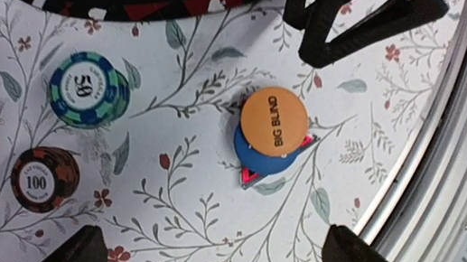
Which side of the frame must the blue button at pixel (252, 151) be shifted toward so it is in line with the gripper?
left
are your jaws right of the small red-black triangle at pixel (249, 178)? (Y/N)
N
